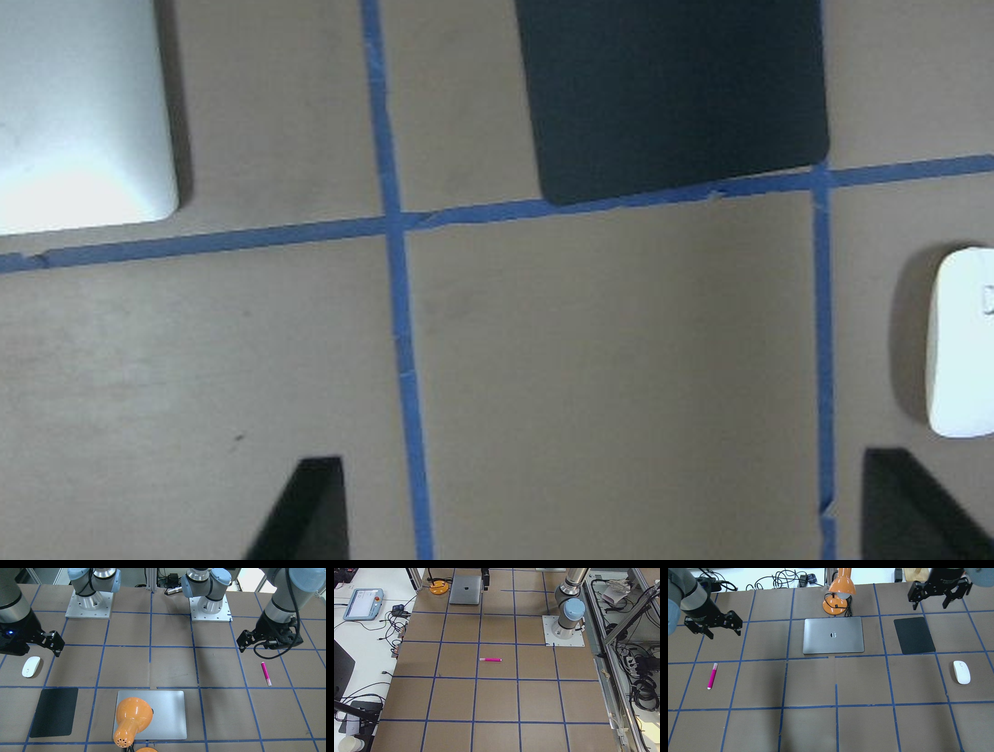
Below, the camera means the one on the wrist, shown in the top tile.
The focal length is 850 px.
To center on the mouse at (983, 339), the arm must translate right.
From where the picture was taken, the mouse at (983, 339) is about 46.5 centimeters away.
